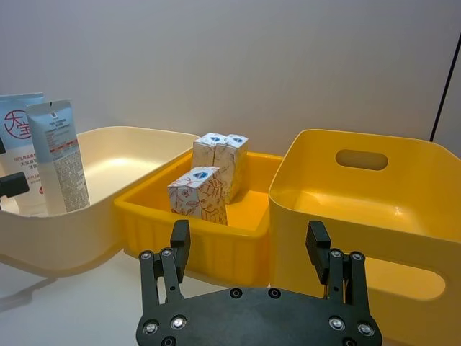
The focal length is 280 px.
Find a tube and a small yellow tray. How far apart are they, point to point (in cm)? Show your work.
Tube: at (55, 140), depth ≈ 32.3 cm
Small yellow tray: at (229, 254), depth ≈ 28.8 cm
Offset across the image ≈ 23.4 cm
Depth offset = 32.3 − 28.8 = 3.5 cm
Distance = √(offset across the image² + depth offset²) = √(23.4² + 3.5²) = 23.7 cm
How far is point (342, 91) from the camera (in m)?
0.447
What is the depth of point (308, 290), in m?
0.250
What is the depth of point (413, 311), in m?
0.220
